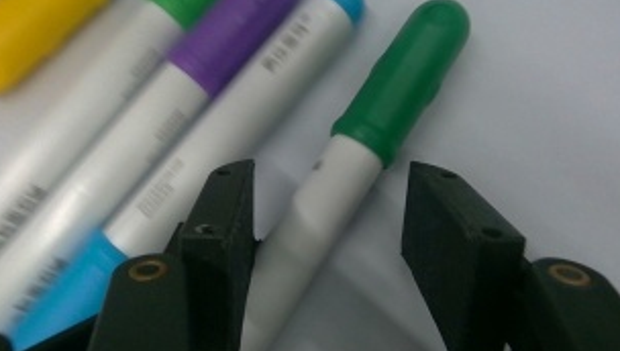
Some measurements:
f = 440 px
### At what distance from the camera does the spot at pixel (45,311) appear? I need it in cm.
Somewhere near 10.0 centimetres.

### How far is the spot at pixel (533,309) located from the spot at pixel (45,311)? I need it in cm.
That's roughly 10.0 centimetres.

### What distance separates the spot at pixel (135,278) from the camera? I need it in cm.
Somewhere near 6.3 centimetres.

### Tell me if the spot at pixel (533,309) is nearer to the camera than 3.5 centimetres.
no

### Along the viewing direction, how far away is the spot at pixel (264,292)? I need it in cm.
About 10.3 centimetres.

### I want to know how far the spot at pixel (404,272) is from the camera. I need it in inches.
It's 4.6 inches away.

